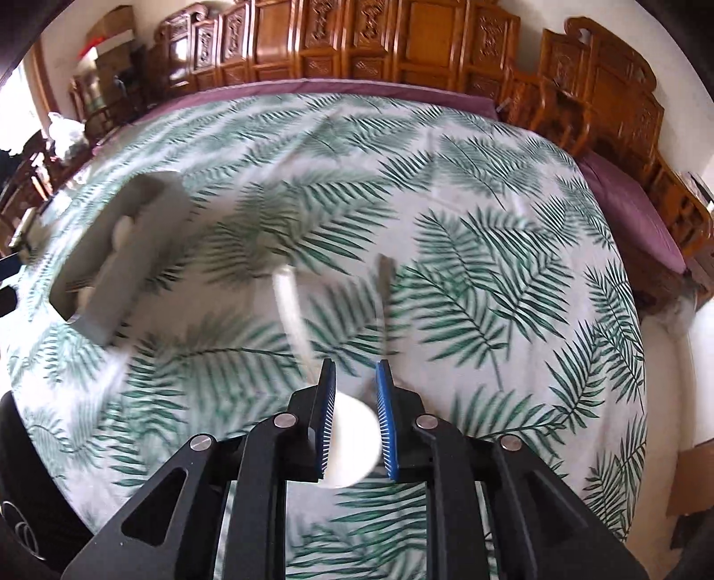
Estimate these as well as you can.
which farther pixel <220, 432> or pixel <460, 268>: Pixel <460, 268>.
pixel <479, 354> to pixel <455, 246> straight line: 10.5 cm.
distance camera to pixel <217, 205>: 27.9 cm.
